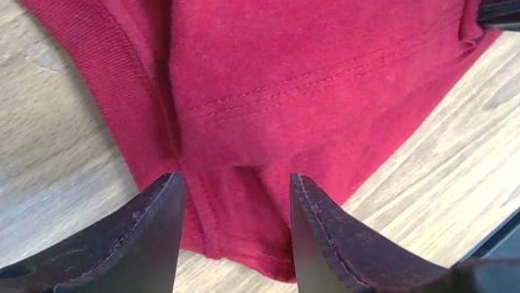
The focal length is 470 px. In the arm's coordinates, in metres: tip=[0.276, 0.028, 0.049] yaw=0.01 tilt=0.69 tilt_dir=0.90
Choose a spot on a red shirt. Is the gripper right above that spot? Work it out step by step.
Red shirt: pixel (260, 4)
Where the gripper would land: (209, 157)
Offset right in the image ≈ 0.020 m
Offset up in the image ≈ 0.053 m
Image right, in the arm's axes = (cos(yaw), sin(yaw)) = (cos(0.01), sin(0.01)) = (1.000, 0.010)
Image up, in the arm's axes = (-sin(yaw), cos(yaw)) = (-0.010, 1.000)
Move = offset right × image right + offset up × image up = 0.020 × (1.000, 0.010) + 0.053 × (-0.010, 1.000) = (0.019, 0.053) m
New position = tip + move = (0.276, 0.028) + (0.019, 0.053) = (0.295, 0.081) m
Length of the move = √(0.019² + 0.053²) = 0.056 m
Lined up (within 0.02 m)? 0.056 ≥ 0.02, so no
